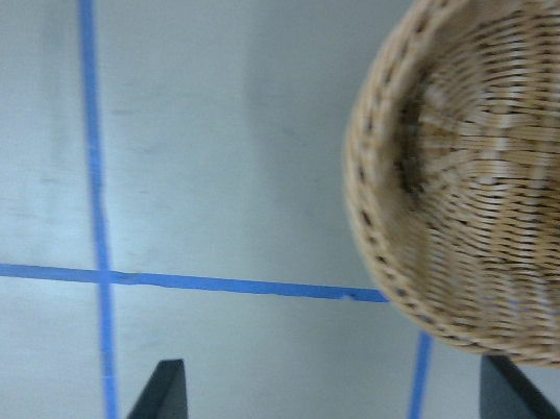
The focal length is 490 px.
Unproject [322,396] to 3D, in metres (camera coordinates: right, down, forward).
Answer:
(0.033, 0.146, 0.382)

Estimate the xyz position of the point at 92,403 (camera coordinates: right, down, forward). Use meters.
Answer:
(-0.149, 0.155, 0.395)

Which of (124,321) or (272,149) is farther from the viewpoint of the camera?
(124,321)

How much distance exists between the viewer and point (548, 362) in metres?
0.283

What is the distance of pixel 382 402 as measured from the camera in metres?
0.381

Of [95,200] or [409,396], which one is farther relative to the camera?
[409,396]

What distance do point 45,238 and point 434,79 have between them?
0.941 feet

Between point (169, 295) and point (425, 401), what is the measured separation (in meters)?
0.214

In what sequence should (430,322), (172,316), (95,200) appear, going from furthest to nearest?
(172,316), (95,200), (430,322)

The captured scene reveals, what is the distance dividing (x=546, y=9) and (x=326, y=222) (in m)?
0.187

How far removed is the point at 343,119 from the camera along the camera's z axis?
0.316 metres

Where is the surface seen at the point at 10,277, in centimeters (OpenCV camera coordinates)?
(-19.8, 5.0, 36.4)

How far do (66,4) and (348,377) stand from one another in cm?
32.7

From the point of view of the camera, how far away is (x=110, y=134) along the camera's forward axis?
32.7cm

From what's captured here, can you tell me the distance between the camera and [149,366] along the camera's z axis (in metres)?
0.381

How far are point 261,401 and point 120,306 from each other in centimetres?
13.2

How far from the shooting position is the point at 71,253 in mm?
355

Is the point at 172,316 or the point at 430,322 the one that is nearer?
the point at 430,322

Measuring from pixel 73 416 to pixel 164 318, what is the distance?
0.121 m

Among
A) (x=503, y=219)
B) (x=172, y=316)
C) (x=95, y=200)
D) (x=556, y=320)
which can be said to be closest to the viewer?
(x=556, y=320)

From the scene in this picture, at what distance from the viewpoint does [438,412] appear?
381 millimetres

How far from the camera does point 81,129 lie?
0.327m

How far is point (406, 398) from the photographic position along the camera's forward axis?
379 mm
